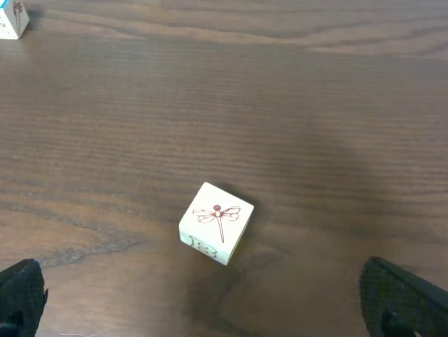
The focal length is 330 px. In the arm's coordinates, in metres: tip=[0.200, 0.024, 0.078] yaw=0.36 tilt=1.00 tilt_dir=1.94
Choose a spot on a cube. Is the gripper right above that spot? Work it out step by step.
Cube: at (216, 216)
Spot straight below the gripper: (198, 324)
Error right in the image: about 0.009 m
Error up in the image: about 0.048 m
Image right, in the arm's axes = (cos(yaw), sin(yaw)) = (cos(0.36), sin(0.36)) = (0.936, 0.352)
Image up, in the arm's axes = (-sin(yaw), cos(yaw)) = (-0.352, 0.936)
Move = error right * image right + error up * image up = 0.009 * (0.936, 0.352) + 0.048 * (-0.352, 0.936) = (-0.008, 0.048) m
New position = tip + move = (0.200, 0.024) + (-0.008, 0.048) = (0.192, 0.072) m
Length of the move = sqrt((-0.008)^2 + 0.048^2) = 0.049 m
Lined up (within 0.02 m)? 0.049 >= 0.02, so no
